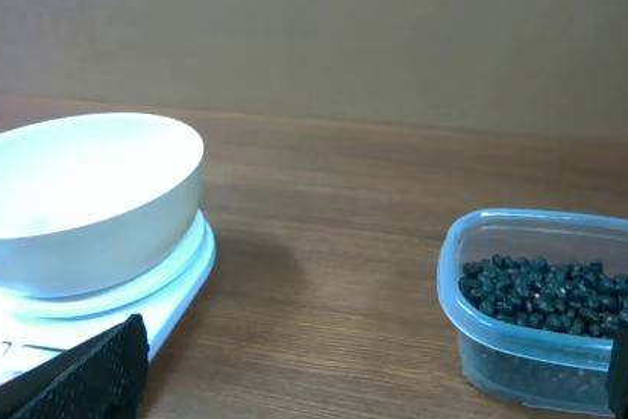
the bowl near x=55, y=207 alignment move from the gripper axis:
Left: 0.256 m / down: 0.111 m.
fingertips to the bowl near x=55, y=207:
0.379 m.
